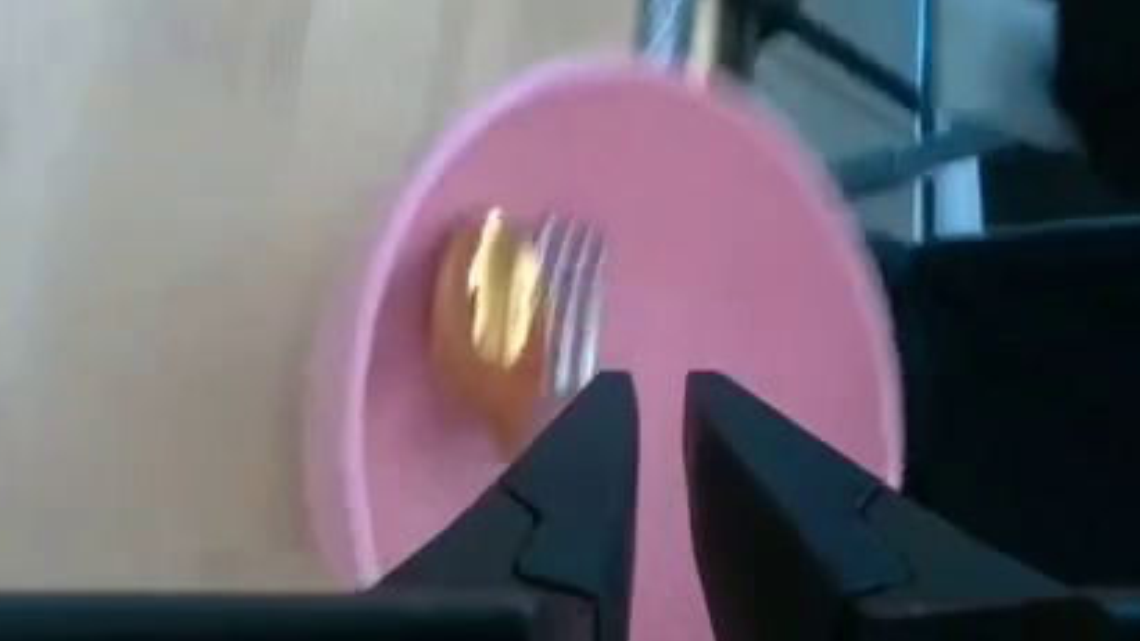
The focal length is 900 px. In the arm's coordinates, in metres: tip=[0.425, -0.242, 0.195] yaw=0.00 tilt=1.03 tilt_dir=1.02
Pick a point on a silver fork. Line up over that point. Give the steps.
Silver fork: pixel (567, 240)
Going straight down, the gripper lands at: (243, 551)
Gap right in the picture: about 0.056 m
Gap up in the picture: about 0.080 m
Picture right, in the arm's axes = (cos(yaw), sin(yaw)) = (cos(0.00), sin(0.00)) = (1.000, 0.000)
Picture up, in the arm's axes = (-sin(yaw), cos(yaw)) = (0.000, 1.000)
Move = gap right * picture right + gap up * picture up = 0.056 * (1.000, 0.000) + 0.080 * (0.000, 1.000) = (0.056, 0.080) m
Target = tip + move = (0.425, -0.242) + (0.056, 0.080) = (0.481, -0.162) m
Distance to move = sqrt(0.056^2 + 0.080^2) = 0.098 m
Lined up before the move (within 0.02 m)? 0.098 >= 0.02, so no
